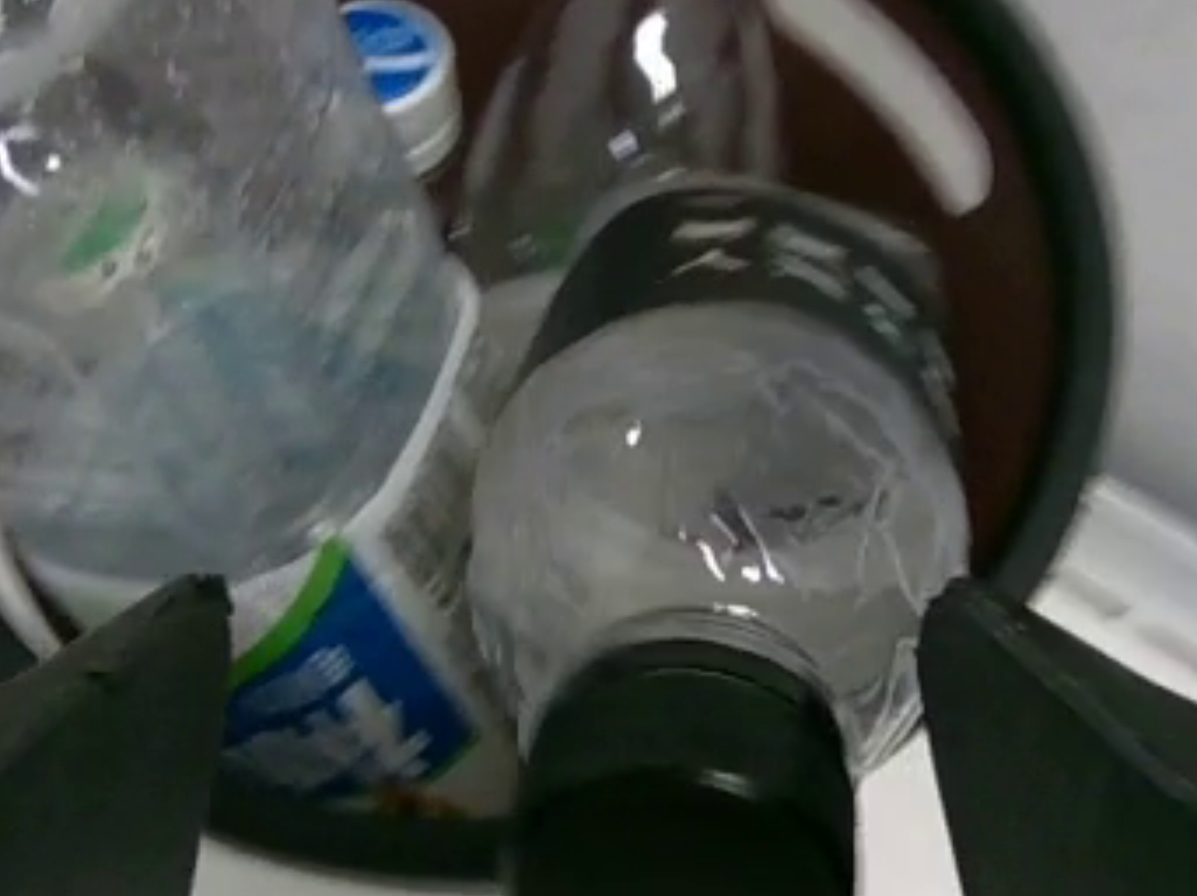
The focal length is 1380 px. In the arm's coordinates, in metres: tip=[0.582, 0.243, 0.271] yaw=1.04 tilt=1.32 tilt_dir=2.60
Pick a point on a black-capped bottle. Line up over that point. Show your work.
Black-capped bottle: at (698, 495)
Spot straight below the gripper: (571, 631)
Gap right in the picture ≈ 0.015 m
Gap up in the picture ≈ 0.014 m
Picture right, in the arm's axes = (cos(yaw), sin(yaw)) = (cos(1.04), sin(1.04)) = (0.506, 0.862)
Picture up, in the arm's axes = (-sin(yaw), cos(yaw)) = (-0.862, 0.506)
Move = gap right · picture right + gap up · picture up = 0.015 · (0.506, 0.862) + 0.014 · (-0.862, 0.506) = (-0.004, 0.020) m
Goal = tip + move = (0.582, 0.243) + (-0.004, 0.020) = (0.578, 0.263) m
Distance to move = √((-0.004)² + 0.020²) = 0.02040 m
Already lined up (within 0.02 m)? 0.02040 ≥ 0.02, so no
